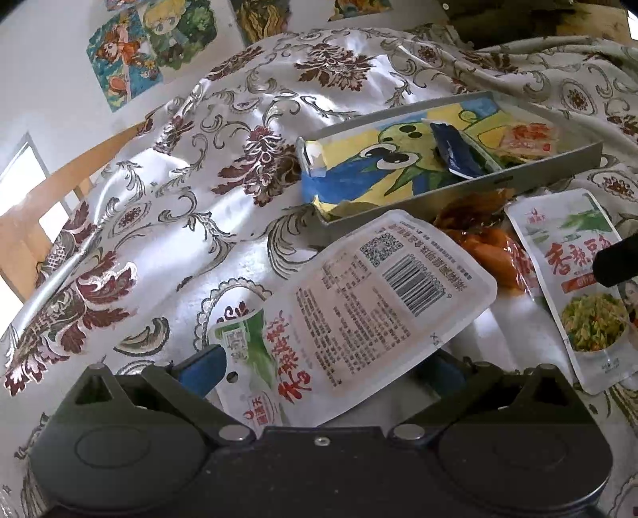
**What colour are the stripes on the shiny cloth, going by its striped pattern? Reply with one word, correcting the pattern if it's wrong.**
Floral

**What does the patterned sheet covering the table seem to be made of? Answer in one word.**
Fabric

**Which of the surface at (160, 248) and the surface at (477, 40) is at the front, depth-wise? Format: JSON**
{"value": "surface at (160, 248)"}

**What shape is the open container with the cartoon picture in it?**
It is a shallow rectangle with low sides.

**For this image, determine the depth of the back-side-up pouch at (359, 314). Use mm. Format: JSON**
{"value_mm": 151}

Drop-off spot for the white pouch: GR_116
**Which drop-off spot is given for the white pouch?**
Spot GR_116

